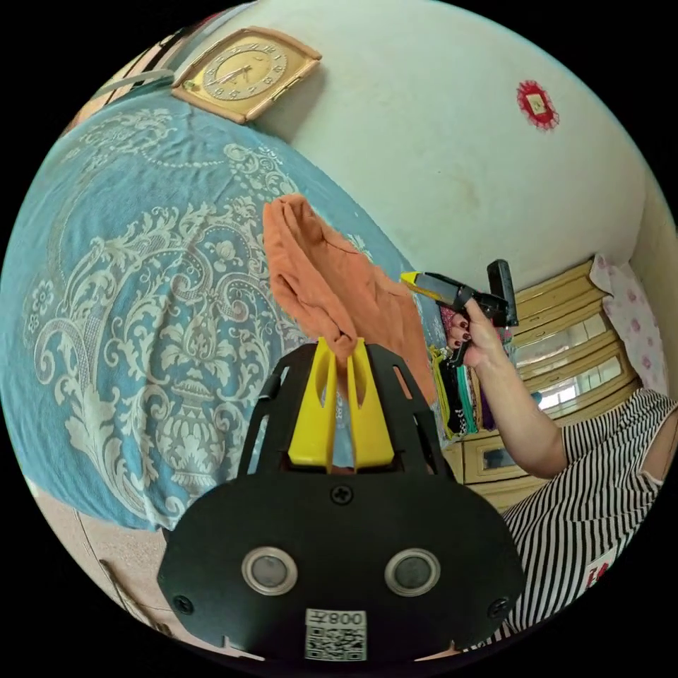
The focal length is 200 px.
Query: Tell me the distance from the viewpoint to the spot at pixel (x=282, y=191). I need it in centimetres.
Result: about 49.6 cm
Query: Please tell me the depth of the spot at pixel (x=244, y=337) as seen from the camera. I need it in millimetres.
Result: about 301 mm
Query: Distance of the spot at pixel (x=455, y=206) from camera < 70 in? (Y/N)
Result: Y
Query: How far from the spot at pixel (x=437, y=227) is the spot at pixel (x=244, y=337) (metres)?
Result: about 1.394 m
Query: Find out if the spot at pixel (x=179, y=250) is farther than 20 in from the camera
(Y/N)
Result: N
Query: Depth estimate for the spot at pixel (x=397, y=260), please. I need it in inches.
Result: about 44.4 in
